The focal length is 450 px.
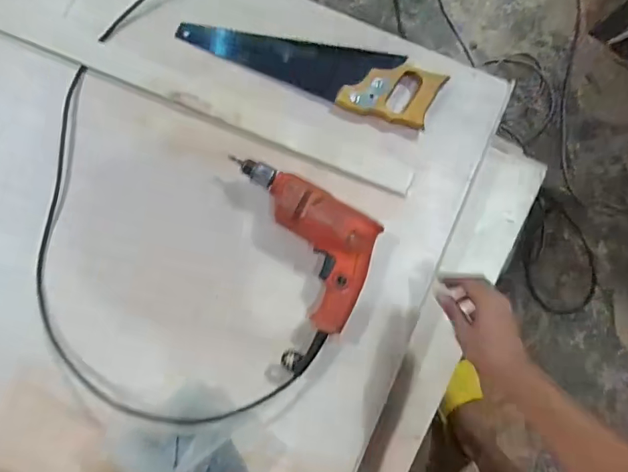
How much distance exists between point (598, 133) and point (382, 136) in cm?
69.4

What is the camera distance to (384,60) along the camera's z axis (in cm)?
67.0

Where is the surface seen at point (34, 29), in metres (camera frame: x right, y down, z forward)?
(-0.457, -0.337, 0.729)

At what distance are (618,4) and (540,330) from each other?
0.773 metres

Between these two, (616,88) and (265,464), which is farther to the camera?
(616,88)

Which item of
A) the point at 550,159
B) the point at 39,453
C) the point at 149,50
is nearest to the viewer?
the point at 39,453

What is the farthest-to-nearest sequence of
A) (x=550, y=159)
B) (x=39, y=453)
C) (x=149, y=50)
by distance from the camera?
(x=550, y=159), (x=149, y=50), (x=39, y=453)

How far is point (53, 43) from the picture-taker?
0.741 meters

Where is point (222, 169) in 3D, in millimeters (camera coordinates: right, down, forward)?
(-135, -97, 656)

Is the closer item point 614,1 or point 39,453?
point 39,453

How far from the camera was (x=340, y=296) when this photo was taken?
1.988ft

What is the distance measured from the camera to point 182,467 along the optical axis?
1.821 feet

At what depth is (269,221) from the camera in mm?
666

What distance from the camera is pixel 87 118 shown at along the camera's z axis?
2.168 ft

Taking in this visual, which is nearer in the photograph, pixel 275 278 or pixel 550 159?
pixel 275 278

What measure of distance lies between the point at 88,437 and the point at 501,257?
647 millimetres

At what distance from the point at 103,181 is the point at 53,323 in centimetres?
21.1

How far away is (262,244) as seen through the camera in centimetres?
66.5

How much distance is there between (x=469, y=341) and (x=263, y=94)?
444 mm

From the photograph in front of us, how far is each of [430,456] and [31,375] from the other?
0.810 m

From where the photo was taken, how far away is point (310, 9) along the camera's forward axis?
0.684 meters

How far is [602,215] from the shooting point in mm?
1026

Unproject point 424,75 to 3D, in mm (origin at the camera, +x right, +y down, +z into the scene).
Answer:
(164, -239, 663)
